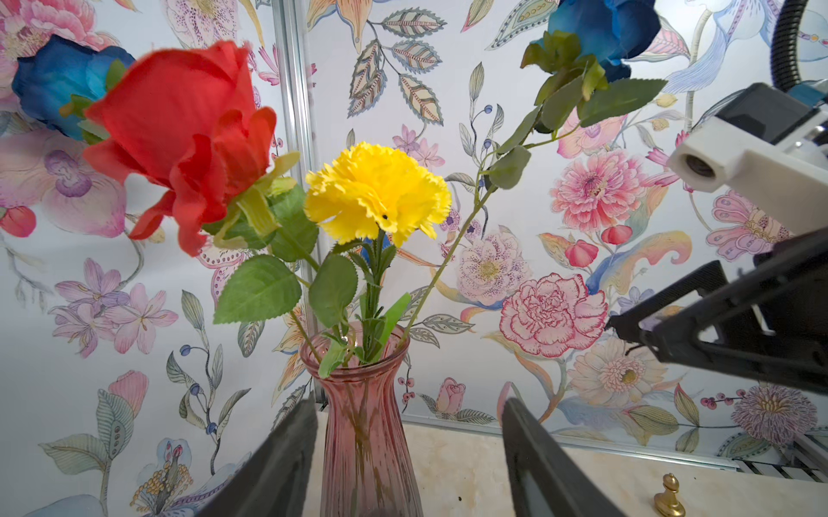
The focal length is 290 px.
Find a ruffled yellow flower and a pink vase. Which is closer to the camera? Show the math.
Ruffled yellow flower: at (375, 187), depth ≈ 14.3 cm
Pink vase: at (369, 483), depth ≈ 25.2 cm
Depths: 14.3 < 25.2
Answer: ruffled yellow flower
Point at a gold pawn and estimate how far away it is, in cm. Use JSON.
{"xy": [662, 499], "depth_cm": 32.0}
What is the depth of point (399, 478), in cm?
26.7
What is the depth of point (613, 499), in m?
0.334
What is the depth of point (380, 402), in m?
0.249
